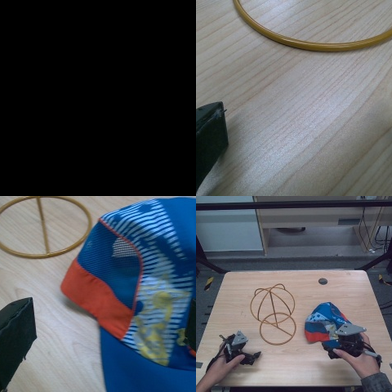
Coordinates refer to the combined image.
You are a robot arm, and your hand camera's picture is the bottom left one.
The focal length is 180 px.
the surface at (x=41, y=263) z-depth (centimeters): 23.9
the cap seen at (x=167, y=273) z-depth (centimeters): 14.1
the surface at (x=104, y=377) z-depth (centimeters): 16.6
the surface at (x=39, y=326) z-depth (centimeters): 19.0
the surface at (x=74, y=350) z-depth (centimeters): 18.0
